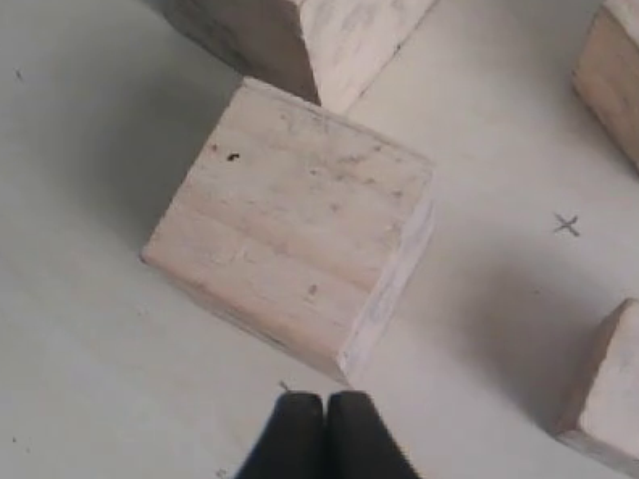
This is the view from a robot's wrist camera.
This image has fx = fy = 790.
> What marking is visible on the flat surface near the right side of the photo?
A small dark X
> At what distance from the camera does point (622,189) appear? Roughly is fine.
10 inches
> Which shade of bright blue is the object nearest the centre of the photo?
It is pale pinkish, not blue
> If I'm looking through this camera, how far away is the point located at (292,231)? Roughly is fine.
8 inches
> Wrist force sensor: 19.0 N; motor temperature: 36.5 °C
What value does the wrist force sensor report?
The wrist force sensor reports 19.0 N.
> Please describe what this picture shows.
The picture shows several pale, pinkish wooden blocks resting on a light surface with small dark marks, with the dark tip of a gripper visible at the bottom edge.
